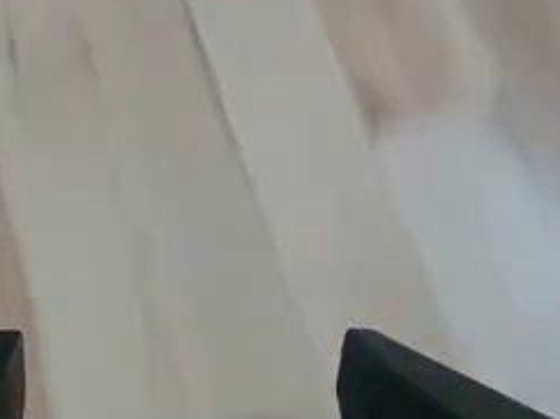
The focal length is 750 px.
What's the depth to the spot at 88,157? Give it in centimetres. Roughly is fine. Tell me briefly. Looking through the camera, the spot at 88,157 is about 29 centimetres away.
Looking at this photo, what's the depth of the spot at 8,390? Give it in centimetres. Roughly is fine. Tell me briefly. Relative to the camera, the spot at 8,390 sits at a depth of 9 centimetres.
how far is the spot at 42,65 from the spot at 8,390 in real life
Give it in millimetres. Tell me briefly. As the crow flies, the spot at 8,390 to the spot at 42,65 is 241 millimetres.
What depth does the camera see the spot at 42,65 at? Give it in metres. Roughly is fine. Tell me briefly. Measured from the camera, the spot at 42,65 is 0.30 metres away.
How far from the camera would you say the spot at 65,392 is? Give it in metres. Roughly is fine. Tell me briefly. The distance from the camera to the spot at 65,392 is 0.27 metres.
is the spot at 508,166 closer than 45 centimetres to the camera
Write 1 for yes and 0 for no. 1
